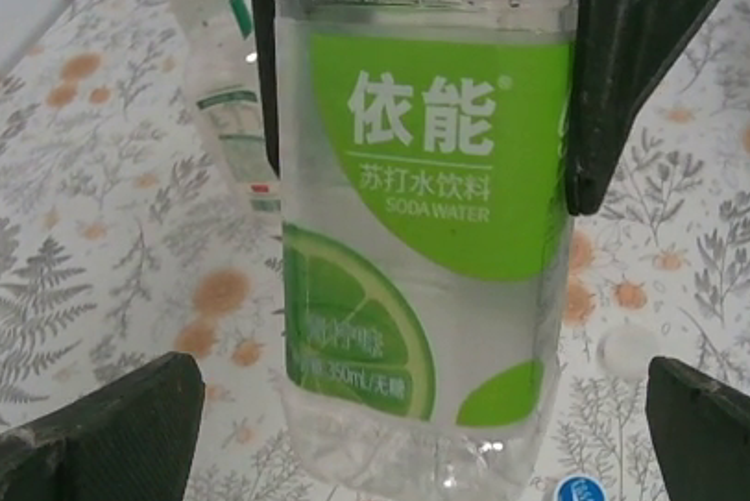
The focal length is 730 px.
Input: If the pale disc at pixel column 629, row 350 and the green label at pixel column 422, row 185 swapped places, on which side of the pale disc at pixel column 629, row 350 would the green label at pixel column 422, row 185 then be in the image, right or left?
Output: right
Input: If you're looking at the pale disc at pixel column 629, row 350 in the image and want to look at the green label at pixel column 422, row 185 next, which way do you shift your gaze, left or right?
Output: left
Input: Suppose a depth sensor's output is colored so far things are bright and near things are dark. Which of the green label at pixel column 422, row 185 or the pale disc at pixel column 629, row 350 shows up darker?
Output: the green label
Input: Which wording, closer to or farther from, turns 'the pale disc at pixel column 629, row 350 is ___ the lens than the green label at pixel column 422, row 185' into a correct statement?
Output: farther from
